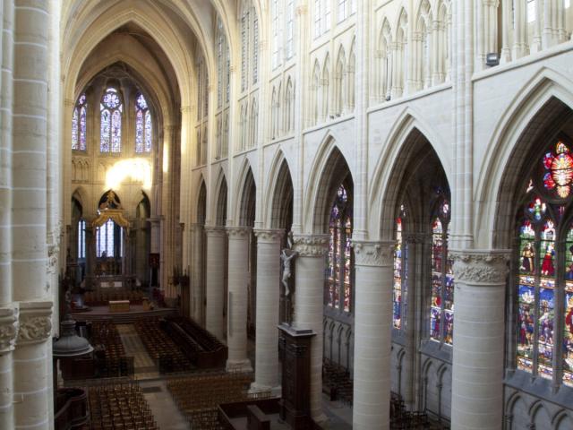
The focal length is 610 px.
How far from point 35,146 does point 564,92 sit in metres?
8.75

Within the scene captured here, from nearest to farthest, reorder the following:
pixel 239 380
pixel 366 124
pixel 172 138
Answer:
pixel 366 124
pixel 239 380
pixel 172 138

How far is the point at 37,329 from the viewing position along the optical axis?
697cm

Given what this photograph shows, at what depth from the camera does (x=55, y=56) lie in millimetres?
17969

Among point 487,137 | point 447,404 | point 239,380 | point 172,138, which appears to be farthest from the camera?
point 172,138

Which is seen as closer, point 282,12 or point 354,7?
point 354,7

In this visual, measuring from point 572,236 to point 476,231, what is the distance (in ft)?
18.0

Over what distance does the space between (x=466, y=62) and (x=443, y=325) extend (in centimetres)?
1149

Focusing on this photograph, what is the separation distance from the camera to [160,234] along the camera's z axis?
160 ft

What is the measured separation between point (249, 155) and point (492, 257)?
53.2ft

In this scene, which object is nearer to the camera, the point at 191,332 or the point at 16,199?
the point at 16,199

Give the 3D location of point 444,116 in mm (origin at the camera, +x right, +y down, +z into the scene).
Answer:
(3567, -2213, 13750)

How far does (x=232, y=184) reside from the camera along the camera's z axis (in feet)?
95.5

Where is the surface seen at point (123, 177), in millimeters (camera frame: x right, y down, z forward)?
(-14174, -3223, 52844)

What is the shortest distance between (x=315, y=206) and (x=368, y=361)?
19.6ft

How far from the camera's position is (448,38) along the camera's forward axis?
13945mm

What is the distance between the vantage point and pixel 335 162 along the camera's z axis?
20078 millimetres

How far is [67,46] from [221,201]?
11881 mm

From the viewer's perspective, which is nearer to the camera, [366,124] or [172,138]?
[366,124]

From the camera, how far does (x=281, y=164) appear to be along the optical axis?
23.9m

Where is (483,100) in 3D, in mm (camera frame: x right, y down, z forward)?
(4070, -2364, 12617)

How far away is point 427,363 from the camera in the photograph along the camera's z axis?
72.9 ft

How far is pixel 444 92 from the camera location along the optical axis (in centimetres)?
1379
